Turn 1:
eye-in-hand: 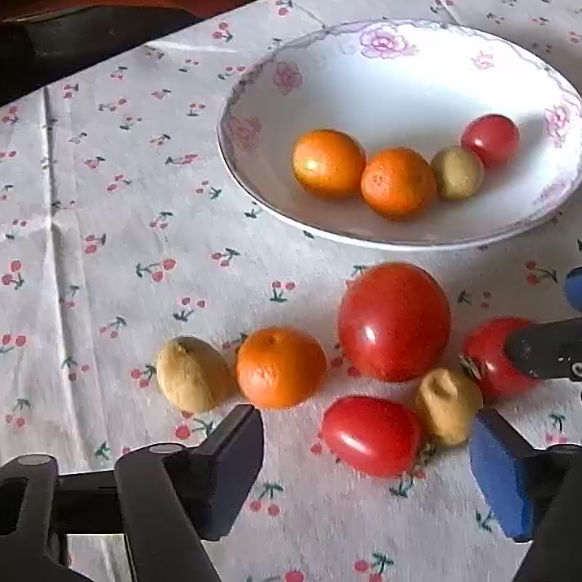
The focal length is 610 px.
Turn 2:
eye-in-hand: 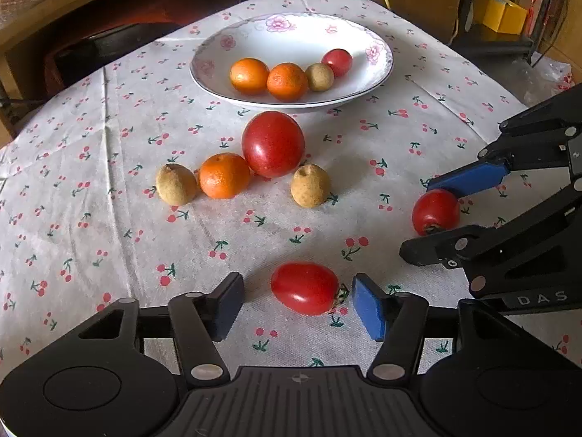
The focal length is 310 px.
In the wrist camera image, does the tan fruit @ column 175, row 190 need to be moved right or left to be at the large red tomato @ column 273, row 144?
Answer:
right
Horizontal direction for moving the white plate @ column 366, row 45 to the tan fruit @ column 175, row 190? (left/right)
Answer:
left
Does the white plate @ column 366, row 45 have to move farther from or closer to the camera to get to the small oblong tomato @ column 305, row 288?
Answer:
closer
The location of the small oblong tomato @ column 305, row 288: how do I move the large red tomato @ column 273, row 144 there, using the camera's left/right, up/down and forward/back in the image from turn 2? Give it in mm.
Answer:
right by 18 mm, down by 75 mm, back by 44 mm
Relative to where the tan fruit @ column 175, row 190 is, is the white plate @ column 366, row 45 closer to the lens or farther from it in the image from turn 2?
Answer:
farther
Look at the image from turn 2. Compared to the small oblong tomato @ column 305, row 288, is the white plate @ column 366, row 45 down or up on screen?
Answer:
up
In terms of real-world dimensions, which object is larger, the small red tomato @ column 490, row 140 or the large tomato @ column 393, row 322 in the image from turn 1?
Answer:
the large tomato
